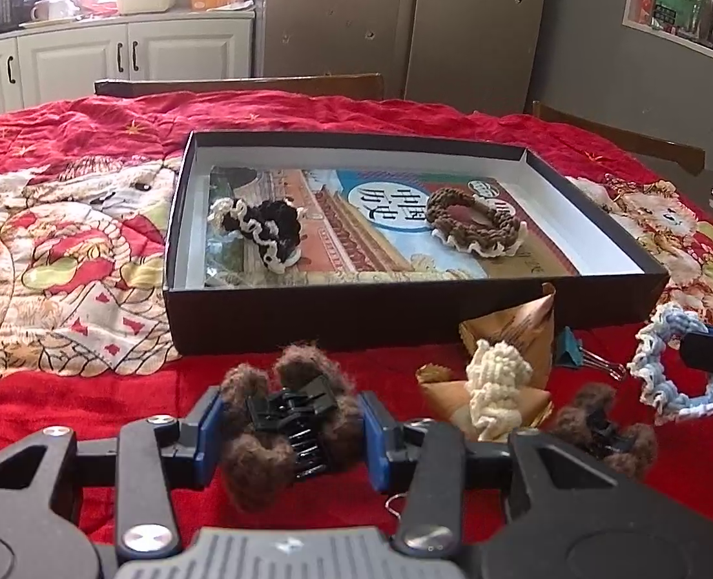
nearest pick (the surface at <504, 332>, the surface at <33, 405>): surface at <33, 405>
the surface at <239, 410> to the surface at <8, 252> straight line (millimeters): 254
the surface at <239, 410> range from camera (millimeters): 134
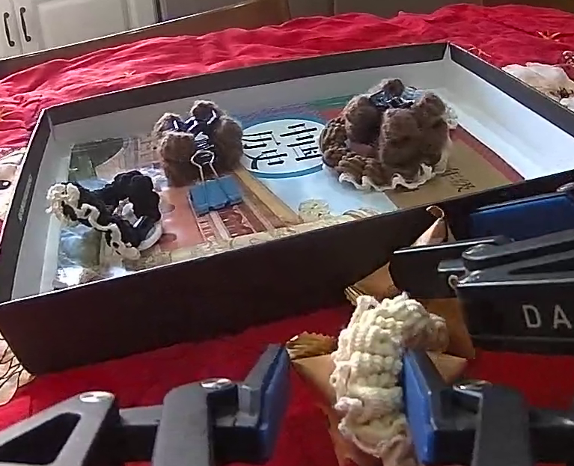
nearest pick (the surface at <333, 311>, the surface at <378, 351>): surface at <378, 351>
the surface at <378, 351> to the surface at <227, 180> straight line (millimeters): 181
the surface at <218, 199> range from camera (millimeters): 306
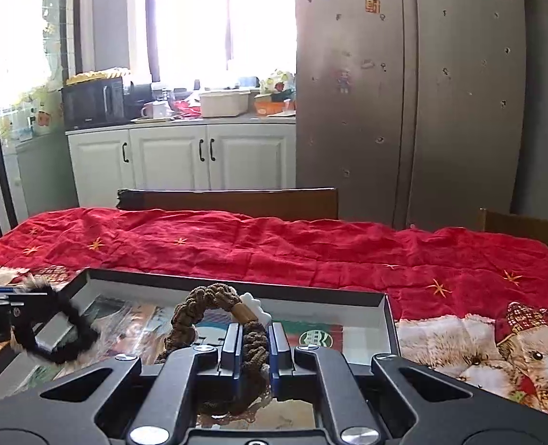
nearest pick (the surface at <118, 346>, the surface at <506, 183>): surface at <118, 346>
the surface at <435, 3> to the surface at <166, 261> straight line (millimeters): 1274
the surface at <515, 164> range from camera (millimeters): 1205
